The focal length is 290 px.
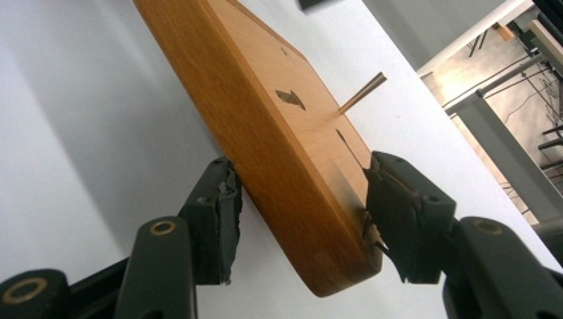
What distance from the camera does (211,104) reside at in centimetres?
8.9

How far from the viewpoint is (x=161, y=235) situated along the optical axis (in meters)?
0.065

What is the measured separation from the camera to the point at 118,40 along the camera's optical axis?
178mm

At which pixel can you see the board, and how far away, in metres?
(266, 120), 0.084 metres

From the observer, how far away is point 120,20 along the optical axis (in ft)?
0.606

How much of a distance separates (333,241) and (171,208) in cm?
10.0

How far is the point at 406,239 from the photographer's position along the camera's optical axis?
2.95 inches

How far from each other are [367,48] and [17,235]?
0.373 m

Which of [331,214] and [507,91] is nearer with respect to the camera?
[331,214]

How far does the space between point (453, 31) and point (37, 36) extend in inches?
70.22

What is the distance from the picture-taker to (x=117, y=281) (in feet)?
0.210

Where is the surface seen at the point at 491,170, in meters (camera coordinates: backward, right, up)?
(-2.334, 1.719, -0.095)

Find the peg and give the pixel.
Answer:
(361, 92)

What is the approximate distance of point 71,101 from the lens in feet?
0.482

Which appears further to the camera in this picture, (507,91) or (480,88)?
(507,91)

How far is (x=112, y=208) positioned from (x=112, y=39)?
10.7 centimetres

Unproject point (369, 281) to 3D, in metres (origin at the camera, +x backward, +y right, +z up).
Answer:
(-0.197, 0.061, -0.084)

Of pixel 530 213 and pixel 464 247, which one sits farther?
pixel 530 213

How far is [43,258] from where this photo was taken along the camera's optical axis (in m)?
0.115
